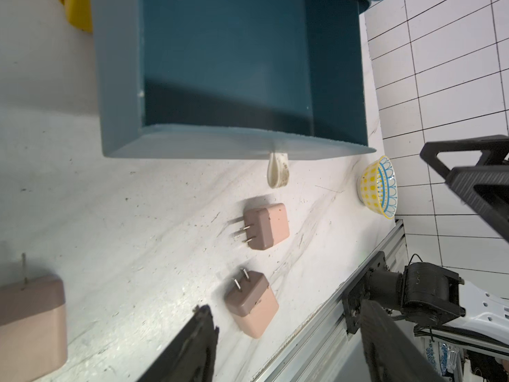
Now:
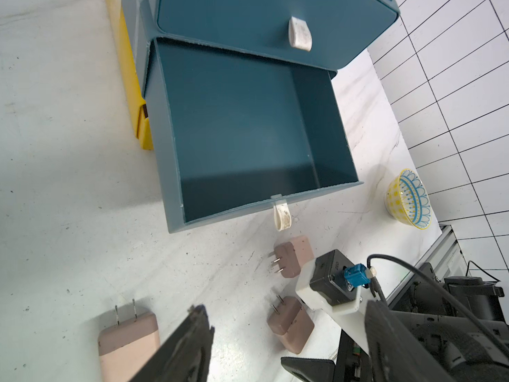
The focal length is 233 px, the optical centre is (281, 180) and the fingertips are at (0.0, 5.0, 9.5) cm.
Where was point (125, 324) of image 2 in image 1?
[2, 291]
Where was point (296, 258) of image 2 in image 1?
[271, 228]
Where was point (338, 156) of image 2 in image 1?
[346, 114]
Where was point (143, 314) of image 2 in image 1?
[39, 278]
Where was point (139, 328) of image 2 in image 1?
[30, 300]
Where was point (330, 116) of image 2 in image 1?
[349, 61]
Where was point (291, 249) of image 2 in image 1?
[265, 217]
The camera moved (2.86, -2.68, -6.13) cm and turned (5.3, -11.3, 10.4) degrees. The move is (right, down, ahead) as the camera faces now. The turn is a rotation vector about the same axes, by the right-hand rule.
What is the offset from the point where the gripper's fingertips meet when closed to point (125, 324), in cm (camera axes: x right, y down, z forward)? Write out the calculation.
In image 1: (2, 291)
Lens distortion: small
Without the rotation = (2, 291) rotated by (-5.3, 11.3, -10.4) degrees = (104, 335)
Parallax in x = 104 − 125 = -21 px
Pixels from centre = 104 − 281 = -177 px
Depth = (focal length × move right − pixels from centre × move ahead) ÷ parallax = (233 × 2.86 − (-177) × (-6.13)) ÷ (-21) = (666.38 − 1085.01) ÷ (-21) = -418.63 ÷ (-21) = 19.9 cm
Right of the camera ≈ -13.5 cm
Down from the camera ≈ 11.5 cm
From the fingertips = (right, down, depth) − fingertips = (-13.5, 11.5, 19.9) − (0.0, 5.0, 9.5) = (-13.5, 6.5, 10.4) cm
If I closed now, would that point be between the fingertips? no
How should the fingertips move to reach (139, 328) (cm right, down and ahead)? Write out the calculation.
In image 1: (30, 300)
Lens distortion: small
Without the rotation = (30, 300) rotated by (-5.3, 11.3, -10.4) degrees = (125, 342)
Parallax in x = 125 − 139 = -14 px
Pixels from centre = 125 − 281 = -156 px
Depth = (focal length × move right − pixels from centre × move ahead) ÷ parallax = (233 × 2.86 − (-156) × (-6.13)) ÷ (-14) = (666.38 − 956.28) ÷ (-14) = -289.9 ÷ (-14) = 20.7 cm
Right of the camera ≈ -12.7 cm
Down from the camera ≈ 12.4 cm
From the fingertips = (right, down, depth) − fingertips = (-12.7, 12.4, 20.7) − (0.0, 5.0, 9.5) = (-12.7, 7.4, 11.2) cm
If I closed now, would that point be between the fingertips? no
